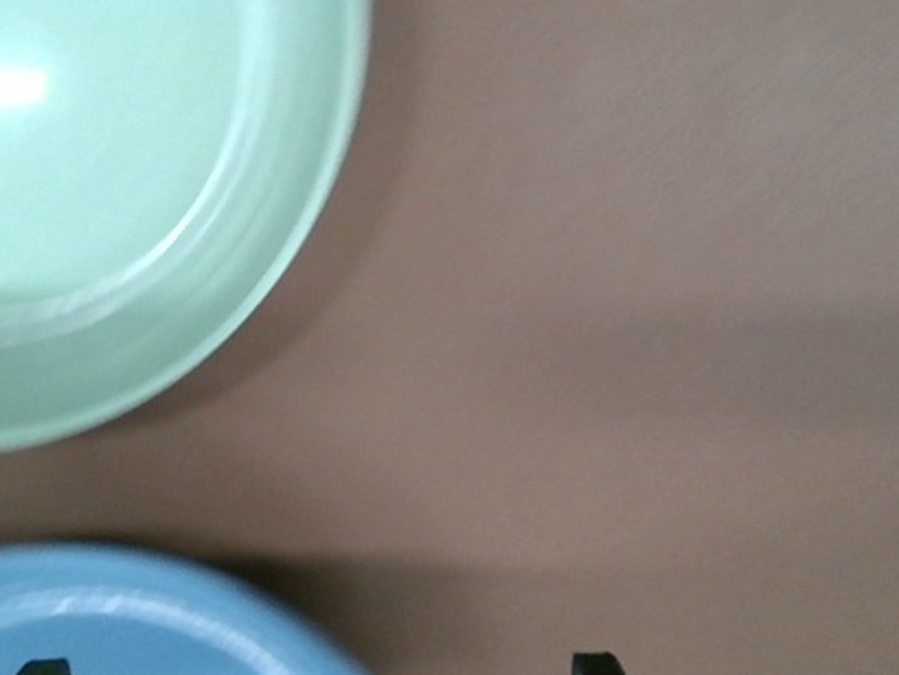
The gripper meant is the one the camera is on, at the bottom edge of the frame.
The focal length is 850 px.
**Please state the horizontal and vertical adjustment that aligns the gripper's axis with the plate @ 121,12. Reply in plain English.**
Move the gripper 2.1in to the left and 5.5in up.

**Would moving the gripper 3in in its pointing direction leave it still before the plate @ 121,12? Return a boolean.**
false

